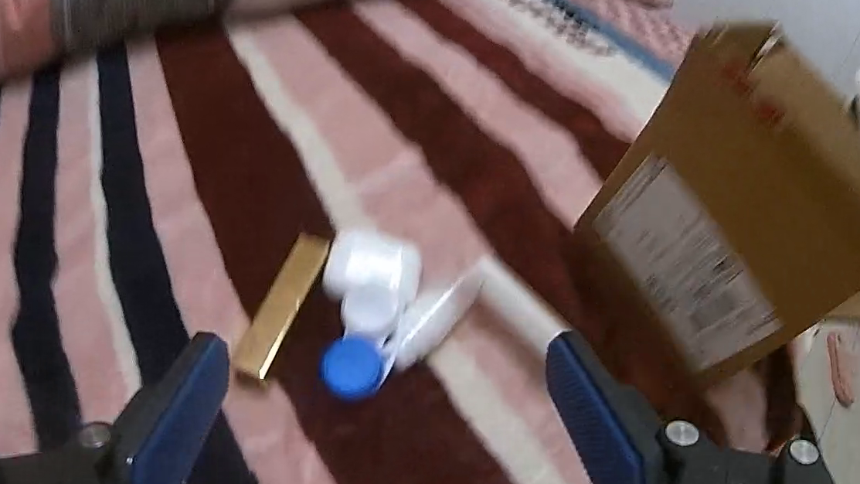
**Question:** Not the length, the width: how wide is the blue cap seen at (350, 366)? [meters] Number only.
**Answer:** 0.032

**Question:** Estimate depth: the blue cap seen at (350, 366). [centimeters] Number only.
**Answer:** 21.8

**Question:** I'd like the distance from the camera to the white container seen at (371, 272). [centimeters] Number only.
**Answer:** 25.5

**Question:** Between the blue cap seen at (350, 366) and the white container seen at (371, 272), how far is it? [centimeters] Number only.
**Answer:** 5.6

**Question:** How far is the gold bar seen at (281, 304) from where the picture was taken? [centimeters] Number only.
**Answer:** 23.3

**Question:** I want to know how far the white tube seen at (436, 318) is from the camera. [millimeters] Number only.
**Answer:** 246

